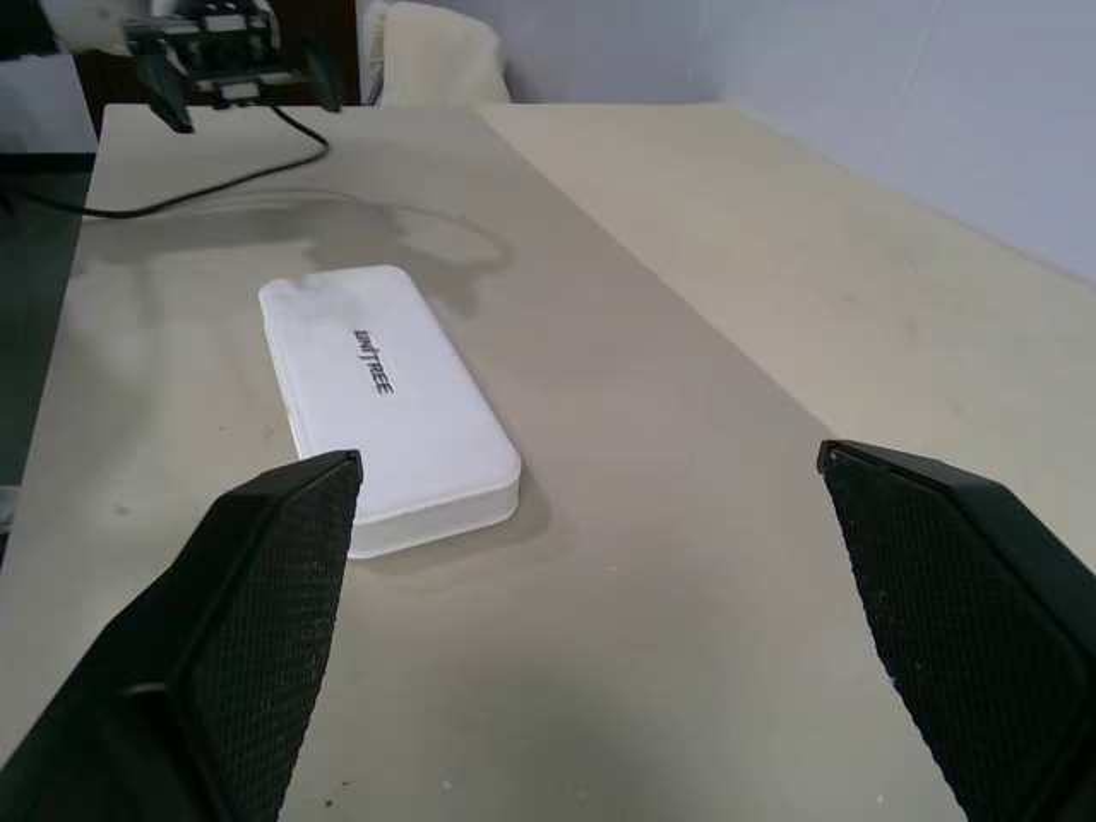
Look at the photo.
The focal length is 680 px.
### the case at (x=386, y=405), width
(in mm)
85

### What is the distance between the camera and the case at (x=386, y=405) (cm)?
29

